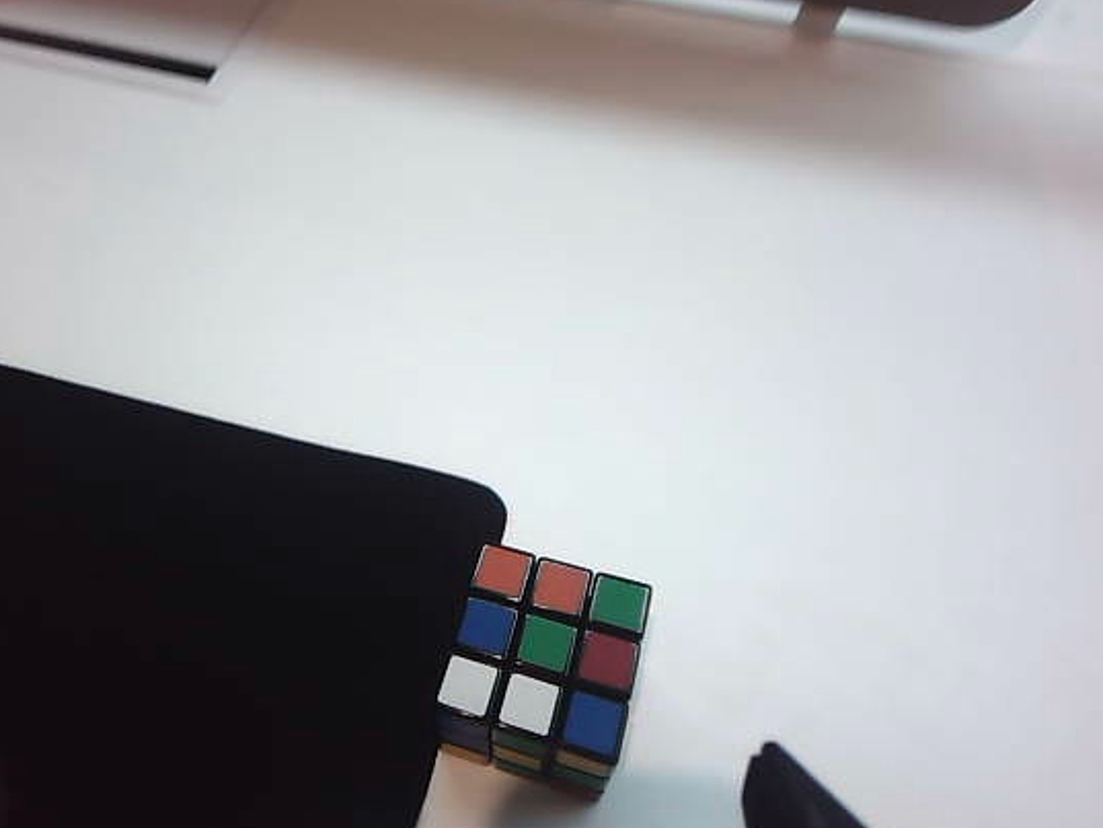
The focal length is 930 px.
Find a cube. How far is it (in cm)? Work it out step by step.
Location: (545, 656)
Edges: (516, 773), (573, 565)
Apparent size = √((573 - 516)² + (773 - 565)²) = 216 px
True size ≈ 7.1 cm
Depth = focal length × true size / apparent size = 930 × 7.1 / 216 = 30.6 cm
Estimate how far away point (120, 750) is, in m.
0.327
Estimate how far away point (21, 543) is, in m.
0.372
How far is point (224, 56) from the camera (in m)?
0.539
